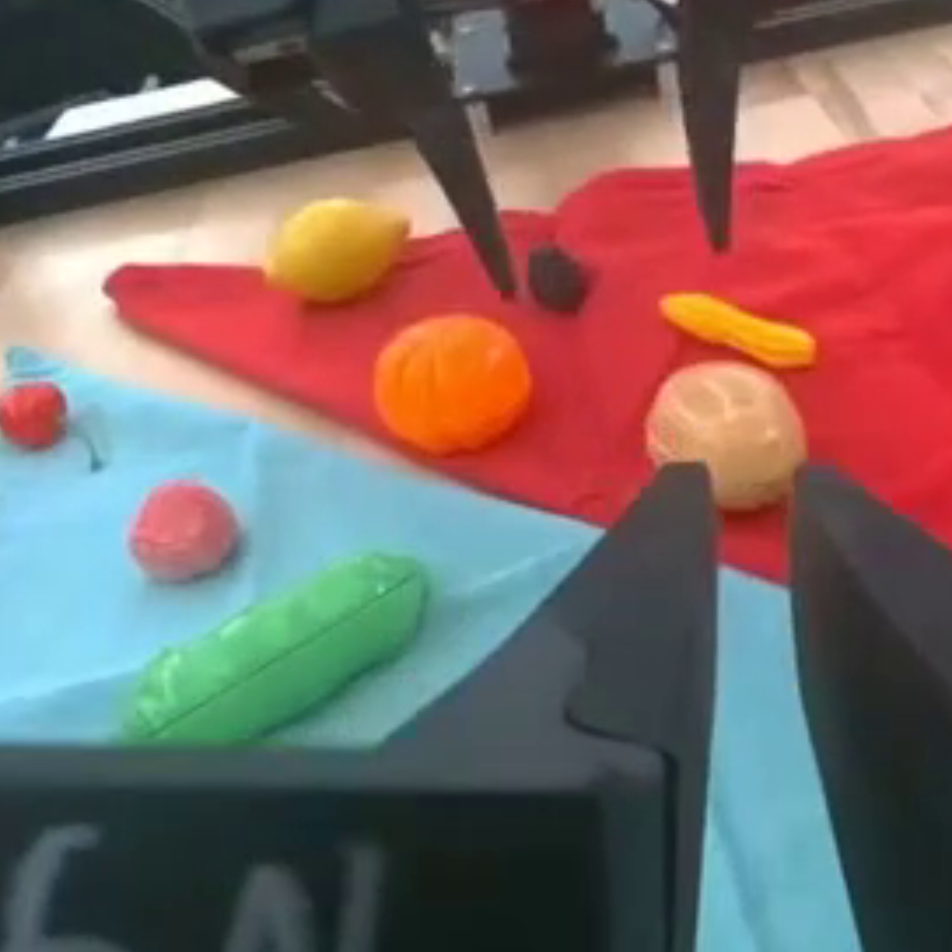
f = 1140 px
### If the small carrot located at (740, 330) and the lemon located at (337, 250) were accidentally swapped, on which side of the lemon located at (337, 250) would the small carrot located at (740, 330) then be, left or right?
Left.

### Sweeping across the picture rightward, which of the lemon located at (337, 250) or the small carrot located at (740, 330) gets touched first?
The lemon.

